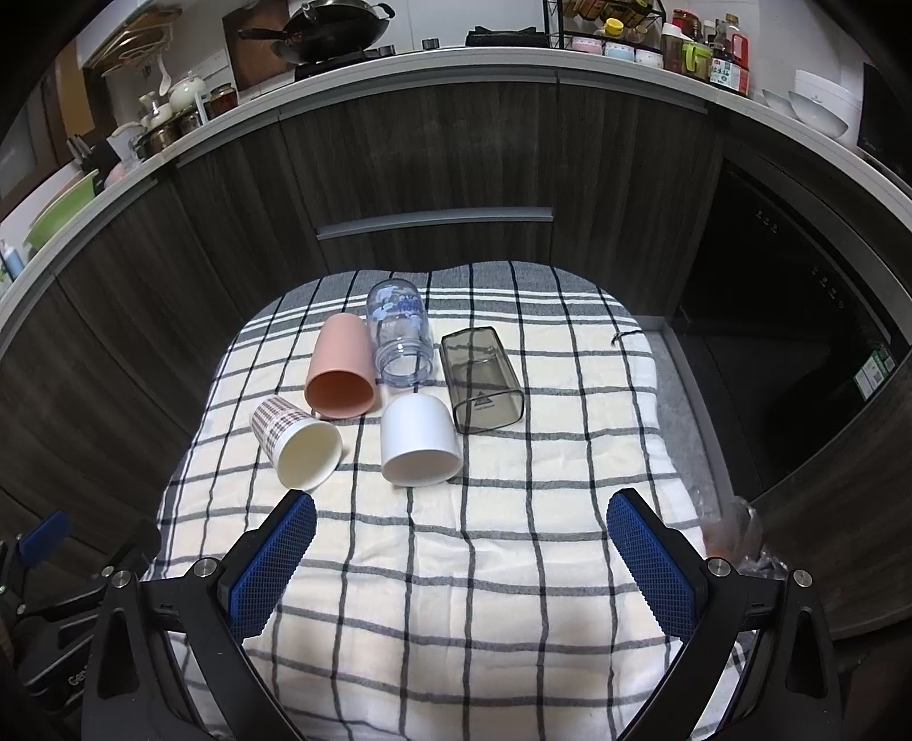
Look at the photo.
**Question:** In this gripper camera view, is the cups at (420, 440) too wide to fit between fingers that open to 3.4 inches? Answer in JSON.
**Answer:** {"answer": false}

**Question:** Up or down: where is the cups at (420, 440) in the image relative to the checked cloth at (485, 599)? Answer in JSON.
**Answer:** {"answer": "up"}

